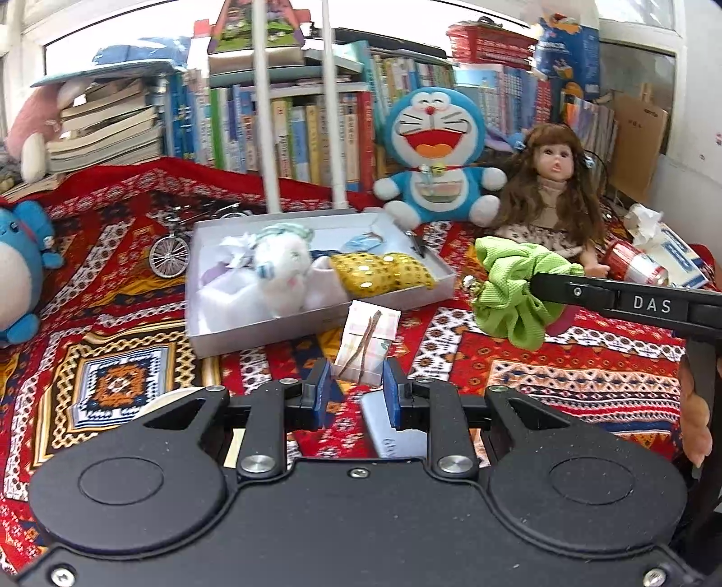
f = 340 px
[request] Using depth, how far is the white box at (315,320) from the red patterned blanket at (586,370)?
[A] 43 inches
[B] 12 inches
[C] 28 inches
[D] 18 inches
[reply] [B]
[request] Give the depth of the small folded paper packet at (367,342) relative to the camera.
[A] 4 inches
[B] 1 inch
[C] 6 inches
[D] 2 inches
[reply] [C]
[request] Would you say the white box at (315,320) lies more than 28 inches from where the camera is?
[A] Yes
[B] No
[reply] [B]
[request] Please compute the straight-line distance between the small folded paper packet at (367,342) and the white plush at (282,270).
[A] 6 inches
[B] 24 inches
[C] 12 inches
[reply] [A]
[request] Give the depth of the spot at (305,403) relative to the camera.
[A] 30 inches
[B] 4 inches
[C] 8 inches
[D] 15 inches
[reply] [B]
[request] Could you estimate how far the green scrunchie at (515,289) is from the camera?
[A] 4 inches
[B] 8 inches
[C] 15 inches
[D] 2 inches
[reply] [B]
